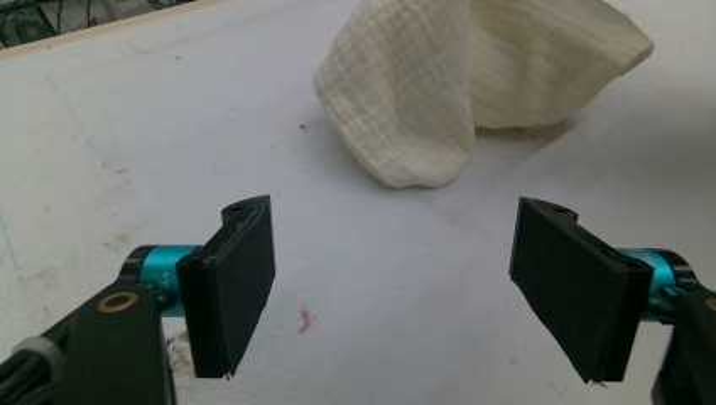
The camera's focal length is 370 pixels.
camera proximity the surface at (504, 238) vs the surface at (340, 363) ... surface at (340, 363)
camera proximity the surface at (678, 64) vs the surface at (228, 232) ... surface at (228, 232)
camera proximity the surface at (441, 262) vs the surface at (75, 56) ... surface at (441, 262)
